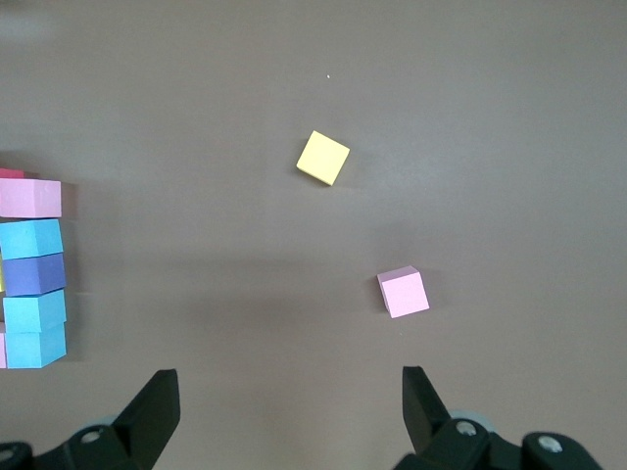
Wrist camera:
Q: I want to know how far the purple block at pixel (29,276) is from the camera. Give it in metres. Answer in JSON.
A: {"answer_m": 0.613}
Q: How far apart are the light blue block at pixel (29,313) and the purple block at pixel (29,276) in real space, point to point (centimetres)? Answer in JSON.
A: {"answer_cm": 6.2}
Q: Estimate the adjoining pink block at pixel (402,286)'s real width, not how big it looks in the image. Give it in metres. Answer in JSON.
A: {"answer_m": 0.061}
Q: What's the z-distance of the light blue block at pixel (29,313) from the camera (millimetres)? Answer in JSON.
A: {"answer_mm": 616}
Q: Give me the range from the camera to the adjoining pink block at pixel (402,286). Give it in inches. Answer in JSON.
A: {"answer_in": 23.0}
